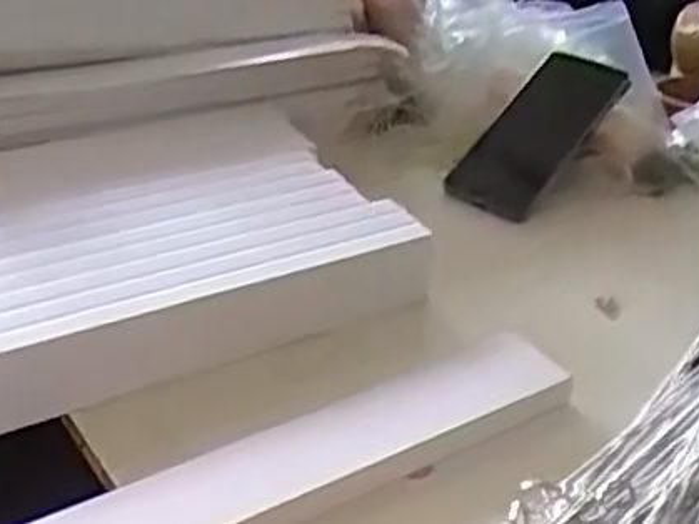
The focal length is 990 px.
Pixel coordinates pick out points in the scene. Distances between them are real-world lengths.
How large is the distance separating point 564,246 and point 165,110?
308mm

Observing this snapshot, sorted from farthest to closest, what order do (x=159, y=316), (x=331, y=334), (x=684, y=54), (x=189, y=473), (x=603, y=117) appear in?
(x=684, y=54), (x=603, y=117), (x=331, y=334), (x=159, y=316), (x=189, y=473)

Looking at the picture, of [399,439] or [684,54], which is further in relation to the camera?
[684,54]

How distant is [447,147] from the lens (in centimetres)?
77.9

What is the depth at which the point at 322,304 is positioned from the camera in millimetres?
588

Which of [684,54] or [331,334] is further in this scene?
[684,54]

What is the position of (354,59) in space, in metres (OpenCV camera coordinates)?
(0.004, -0.158, 0.778)

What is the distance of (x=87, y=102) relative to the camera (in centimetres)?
72.8

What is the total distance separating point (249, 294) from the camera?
1.855ft

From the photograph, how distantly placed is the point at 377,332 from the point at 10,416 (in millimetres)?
219

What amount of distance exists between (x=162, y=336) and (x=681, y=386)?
275mm

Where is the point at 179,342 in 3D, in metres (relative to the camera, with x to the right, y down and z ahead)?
(-0.095, 0.045, 0.555)

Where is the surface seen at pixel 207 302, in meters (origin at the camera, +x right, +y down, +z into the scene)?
(-0.079, 0.023, 0.555)

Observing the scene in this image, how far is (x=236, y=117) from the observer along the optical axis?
2.520 ft

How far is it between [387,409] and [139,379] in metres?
0.141

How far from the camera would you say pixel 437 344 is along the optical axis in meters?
0.634

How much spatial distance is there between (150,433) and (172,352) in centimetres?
5.7

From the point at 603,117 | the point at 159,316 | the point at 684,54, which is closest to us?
the point at 159,316

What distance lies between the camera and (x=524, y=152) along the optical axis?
747 millimetres

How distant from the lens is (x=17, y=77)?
733mm

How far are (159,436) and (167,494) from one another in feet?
0.384

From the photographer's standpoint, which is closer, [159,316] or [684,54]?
[159,316]

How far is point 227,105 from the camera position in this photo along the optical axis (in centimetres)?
75.8
